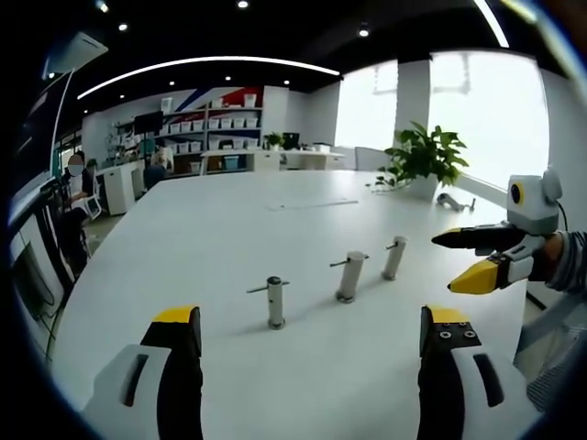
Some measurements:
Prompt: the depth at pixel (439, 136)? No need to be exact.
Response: Maybe 65 cm.

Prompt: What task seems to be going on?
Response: Handling small metal pins with grippers

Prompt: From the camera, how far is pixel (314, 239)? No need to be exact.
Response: It's about 36 cm away.

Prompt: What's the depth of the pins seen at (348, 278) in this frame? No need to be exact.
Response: I'd say 21 cm.

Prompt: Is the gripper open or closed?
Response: The gripper is open.

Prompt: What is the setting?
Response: A white table in an office

